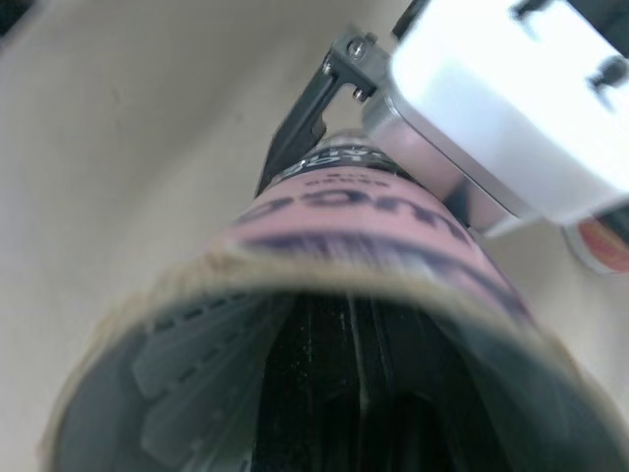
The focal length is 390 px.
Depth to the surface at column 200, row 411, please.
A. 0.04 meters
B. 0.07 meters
B
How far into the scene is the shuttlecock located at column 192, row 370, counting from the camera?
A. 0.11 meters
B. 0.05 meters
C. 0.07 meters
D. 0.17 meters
C
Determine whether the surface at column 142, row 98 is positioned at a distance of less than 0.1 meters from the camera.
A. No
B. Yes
A
